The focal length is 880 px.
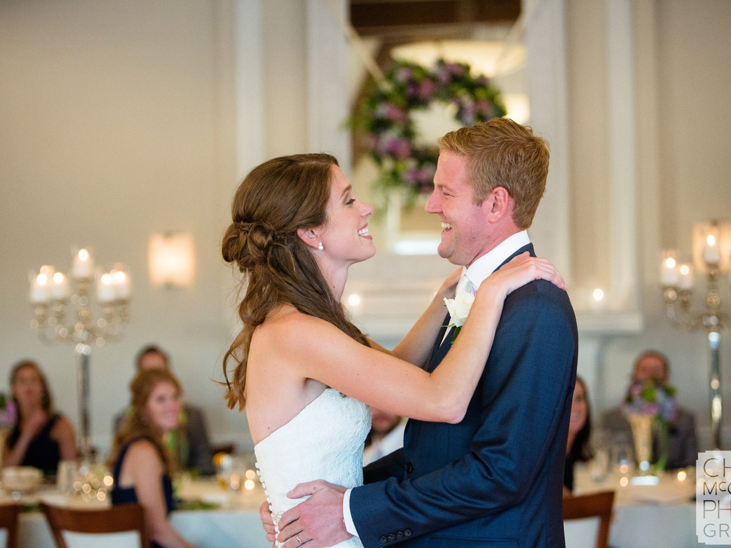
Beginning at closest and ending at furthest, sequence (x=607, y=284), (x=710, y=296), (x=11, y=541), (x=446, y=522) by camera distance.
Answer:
(x=446, y=522) → (x=11, y=541) → (x=710, y=296) → (x=607, y=284)

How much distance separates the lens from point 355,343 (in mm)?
2116

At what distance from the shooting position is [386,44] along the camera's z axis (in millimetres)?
6924

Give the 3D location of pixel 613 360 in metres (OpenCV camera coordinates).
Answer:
(1.90, 0.67, 6.73)

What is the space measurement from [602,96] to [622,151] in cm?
46

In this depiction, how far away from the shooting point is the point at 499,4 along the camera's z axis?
6872 millimetres

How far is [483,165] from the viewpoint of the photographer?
2.22 meters

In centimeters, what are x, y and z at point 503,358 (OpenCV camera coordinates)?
(31, 19, 199)

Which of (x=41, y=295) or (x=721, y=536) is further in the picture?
(x=41, y=295)

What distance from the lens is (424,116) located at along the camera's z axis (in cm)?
672

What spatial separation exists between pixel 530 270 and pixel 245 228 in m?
0.78

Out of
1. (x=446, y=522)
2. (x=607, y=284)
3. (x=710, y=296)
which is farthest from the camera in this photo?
(x=607, y=284)

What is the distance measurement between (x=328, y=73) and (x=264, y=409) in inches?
192

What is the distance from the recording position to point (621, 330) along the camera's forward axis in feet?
20.9

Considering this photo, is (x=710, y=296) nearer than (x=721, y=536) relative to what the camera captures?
No

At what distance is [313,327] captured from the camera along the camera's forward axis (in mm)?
2143

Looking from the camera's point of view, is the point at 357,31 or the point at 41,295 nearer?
the point at 41,295

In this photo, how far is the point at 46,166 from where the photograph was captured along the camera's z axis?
24.0ft

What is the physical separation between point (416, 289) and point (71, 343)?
2860 millimetres

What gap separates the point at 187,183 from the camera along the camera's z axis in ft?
23.6

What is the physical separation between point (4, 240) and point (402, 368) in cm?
607

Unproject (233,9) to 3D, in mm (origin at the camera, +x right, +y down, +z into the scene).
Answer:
(-1014, -2031, 6806)

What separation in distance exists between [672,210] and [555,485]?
17.0 feet
